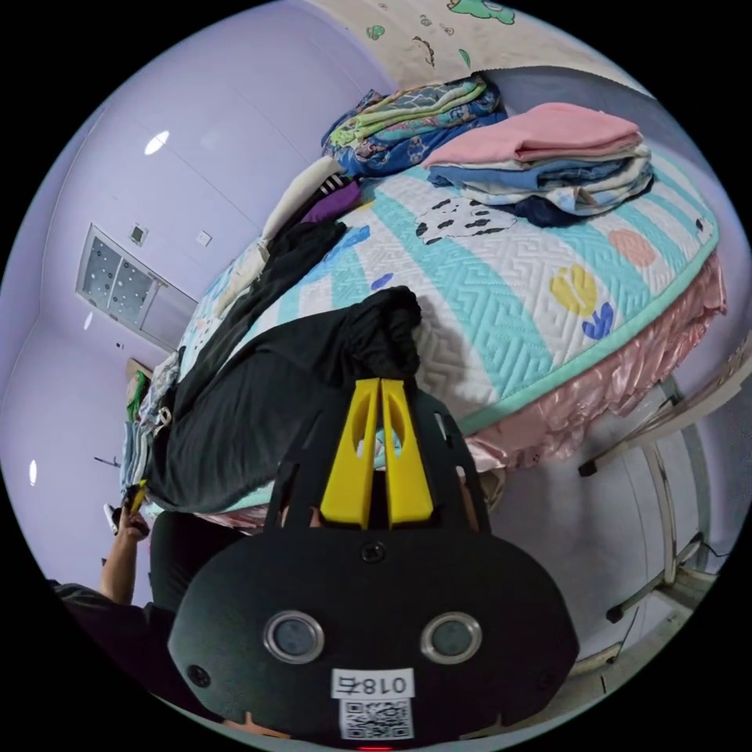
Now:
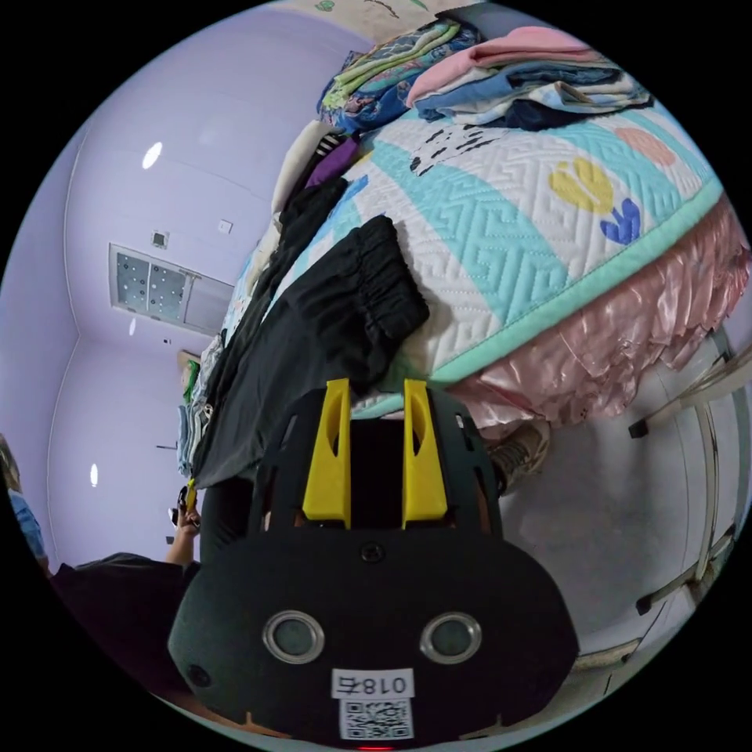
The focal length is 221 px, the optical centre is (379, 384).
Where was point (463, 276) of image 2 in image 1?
[473, 356]
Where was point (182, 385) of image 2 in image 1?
[127, 396]
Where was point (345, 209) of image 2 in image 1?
[345, 257]
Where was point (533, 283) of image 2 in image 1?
[527, 367]
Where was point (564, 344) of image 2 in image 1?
[539, 410]
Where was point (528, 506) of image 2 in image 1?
hidden
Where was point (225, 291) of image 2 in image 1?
[187, 305]
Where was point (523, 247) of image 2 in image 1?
[523, 339]
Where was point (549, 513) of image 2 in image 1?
hidden
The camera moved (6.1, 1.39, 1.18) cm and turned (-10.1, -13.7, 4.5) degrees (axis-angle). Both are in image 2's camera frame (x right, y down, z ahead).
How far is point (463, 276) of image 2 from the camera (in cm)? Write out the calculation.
Match in image 1: (473, 356)
Lens distortion: too large to triangulate
Estimated depth ≈ 14.2 cm
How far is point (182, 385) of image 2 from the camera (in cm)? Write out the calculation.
Match in image 1: (127, 396)
Lens distortion: too large to triangulate
Estimated depth ≈ 221.0 cm
